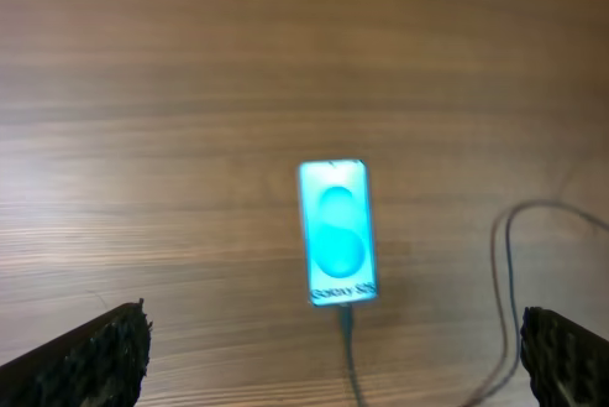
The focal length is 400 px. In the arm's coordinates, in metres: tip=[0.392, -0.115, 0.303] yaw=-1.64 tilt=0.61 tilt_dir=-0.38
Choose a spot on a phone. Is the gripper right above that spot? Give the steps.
Phone: pixel (332, 179)
Spot straight below the gripper: (273, 256)
Error right in the picture ~ 0.058 m
Error up in the picture ~ 0.079 m
Picture right, in the arm's axes = (cos(yaw), sin(yaw)) = (cos(-1.64), sin(-1.64)) = (-0.069, -0.998)
Picture up, in the arm's axes = (-sin(yaw), cos(yaw)) = (0.998, -0.069)
Move = error right * picture right + error up * picture up = 0.058 * (-0.069, -0.998) + 0.079 * (0.998, -0.069) = (0.075, -0.063) m
Goal = tip + move = (0.392, -0.115) + (0.075, -0.063) = (0.467, -0.178) m
Length of the move = sqrt(0.075**2 + (-0.063)**2) = 0.098 m
Lined up (within 0.02 m)? 0.098 >= 0.02, so no
